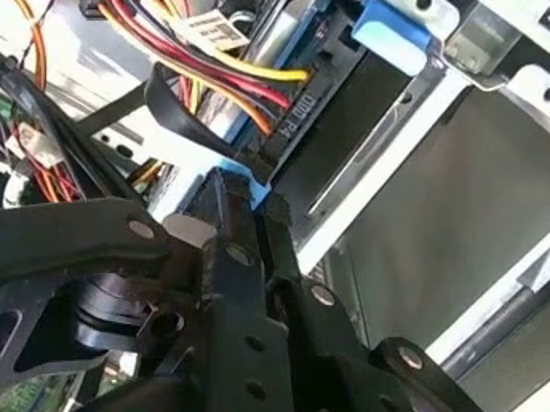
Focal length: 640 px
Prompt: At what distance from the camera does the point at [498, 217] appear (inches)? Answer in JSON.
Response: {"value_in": 8.4}

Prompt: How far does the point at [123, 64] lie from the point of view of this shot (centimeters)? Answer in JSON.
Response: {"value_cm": 30.4}

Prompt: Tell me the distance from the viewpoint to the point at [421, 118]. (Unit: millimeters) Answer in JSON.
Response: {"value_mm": 156}

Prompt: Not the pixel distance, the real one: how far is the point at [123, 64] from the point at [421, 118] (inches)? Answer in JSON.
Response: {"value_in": 7.4}

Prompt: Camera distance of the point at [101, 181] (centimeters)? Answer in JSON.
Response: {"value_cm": 24.6}

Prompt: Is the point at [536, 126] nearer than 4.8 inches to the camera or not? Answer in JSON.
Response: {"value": false}

